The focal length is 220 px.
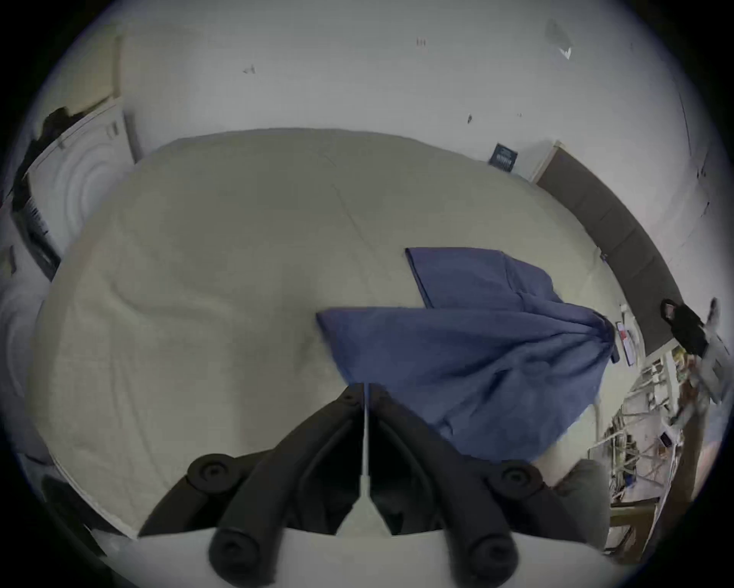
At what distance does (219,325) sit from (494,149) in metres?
1.344

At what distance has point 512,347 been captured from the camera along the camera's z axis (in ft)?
0.786

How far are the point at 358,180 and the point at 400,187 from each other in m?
0.095

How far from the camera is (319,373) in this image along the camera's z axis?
0.660ft

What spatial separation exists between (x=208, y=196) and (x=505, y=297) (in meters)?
0.559

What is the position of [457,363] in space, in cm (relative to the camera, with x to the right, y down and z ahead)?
(9.8, 7.5, 21.5)

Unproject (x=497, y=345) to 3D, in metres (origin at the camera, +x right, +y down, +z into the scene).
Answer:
(0.162, 0.063, 0.237)

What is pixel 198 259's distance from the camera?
0.239m

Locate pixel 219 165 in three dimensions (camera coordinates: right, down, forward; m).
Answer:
(-0.366, -0.318, 0.391)

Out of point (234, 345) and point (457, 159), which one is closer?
point (234, 345)

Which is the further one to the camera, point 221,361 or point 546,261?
point 546,261

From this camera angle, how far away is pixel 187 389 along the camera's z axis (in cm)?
15.7

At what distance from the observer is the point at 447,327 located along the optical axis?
0.236 meters

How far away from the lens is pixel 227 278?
0.770 ft

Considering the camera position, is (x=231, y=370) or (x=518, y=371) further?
(x=518, y=371)

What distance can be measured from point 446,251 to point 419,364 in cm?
20.2

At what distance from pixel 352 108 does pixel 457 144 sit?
0.532m

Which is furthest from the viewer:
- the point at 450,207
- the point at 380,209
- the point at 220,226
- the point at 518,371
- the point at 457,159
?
the point at 457,159

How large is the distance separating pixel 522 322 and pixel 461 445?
0.636 feet

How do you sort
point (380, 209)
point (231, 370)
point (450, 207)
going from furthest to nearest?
point (450, 207) → point (380, 209) → point (231, 370)

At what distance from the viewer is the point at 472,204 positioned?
1.582 feet

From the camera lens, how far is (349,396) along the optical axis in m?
0.095

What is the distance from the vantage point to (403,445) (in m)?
0.063
